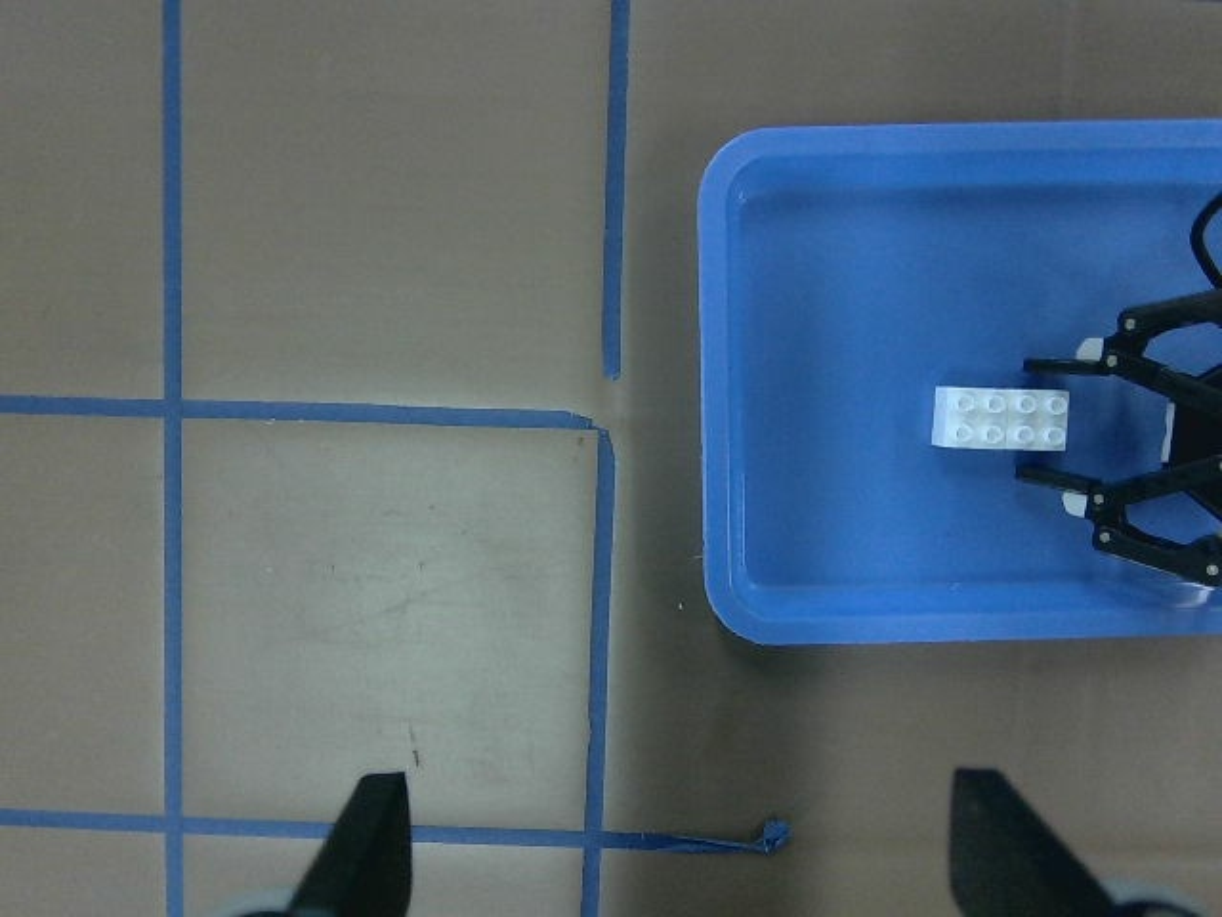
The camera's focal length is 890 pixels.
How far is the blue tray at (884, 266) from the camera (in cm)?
45.7
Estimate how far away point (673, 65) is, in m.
0.476
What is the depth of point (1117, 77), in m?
0.475
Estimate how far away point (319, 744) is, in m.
0.504
